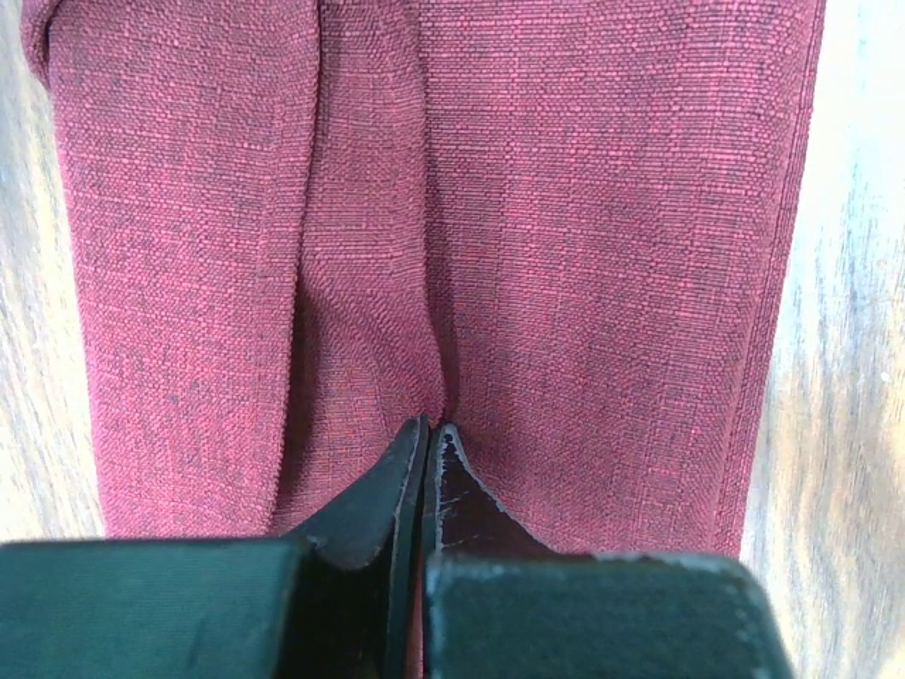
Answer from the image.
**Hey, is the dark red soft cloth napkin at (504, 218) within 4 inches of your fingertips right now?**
yes

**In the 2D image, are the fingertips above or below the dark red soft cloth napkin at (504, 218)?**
below

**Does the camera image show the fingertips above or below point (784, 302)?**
below

